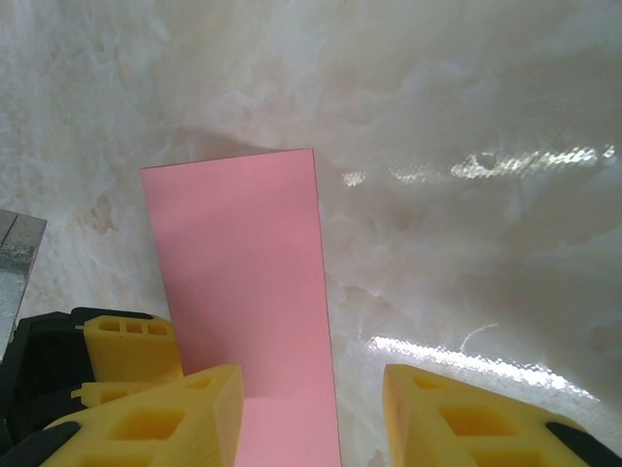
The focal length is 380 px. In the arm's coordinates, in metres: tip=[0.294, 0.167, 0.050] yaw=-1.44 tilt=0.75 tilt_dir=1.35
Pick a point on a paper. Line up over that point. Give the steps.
Paper: at (236, 221)
Going straight down, the gripper lands at: (400, 323)
Offset right in the picture ≈ -0.066 m
Offset up in the picture ≈ 0.028 m
Picture right, in the arm's axes = (cos(yaw), sin(yaw)) = (cos(-1.44), sin(-1.44)) = (0.130, -0.991)
Picture up, in the arm's axes = (-sin(yaw), cos(yaw)) = (0.991, 0.130)
Move = offset right × picture right + offset up × picture up = -0.066 × (0.130, -0.991) + 0.028 × (0.991, 0.130) = (0.019, 0.069) m
Goal = tip + move = (0.294, 0.167) + (0.019, 0.069) = (0.313, 0.236) m
Distance to move = √(0.019² + 0.069²) = 0.072 m
Lined up already (within 0.02 m)? 0.072 ≥ 0.02, so no
